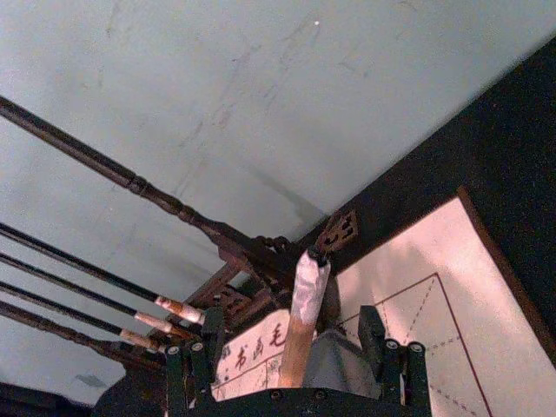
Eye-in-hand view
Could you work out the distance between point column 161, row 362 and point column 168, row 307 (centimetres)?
Roughly 14.9 centimeters.
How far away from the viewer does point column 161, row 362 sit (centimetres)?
Roughly 42.1 centimeters.
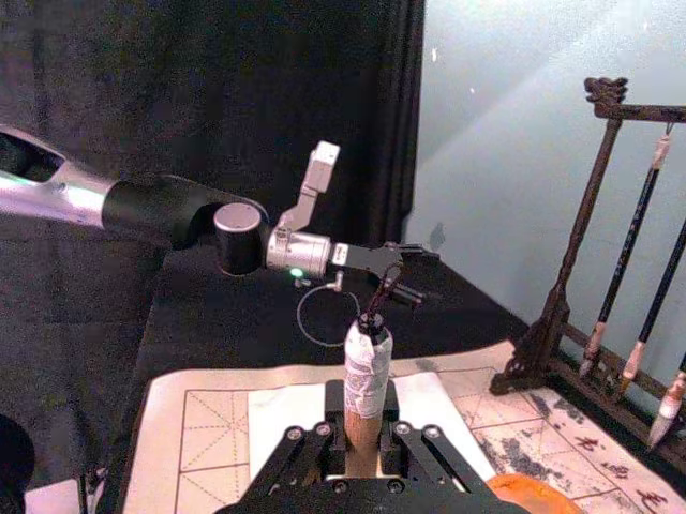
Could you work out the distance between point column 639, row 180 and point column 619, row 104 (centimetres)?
Roughly 16.0 centimeters.
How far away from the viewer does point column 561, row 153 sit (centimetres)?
Roughly 64.6 centimeters.
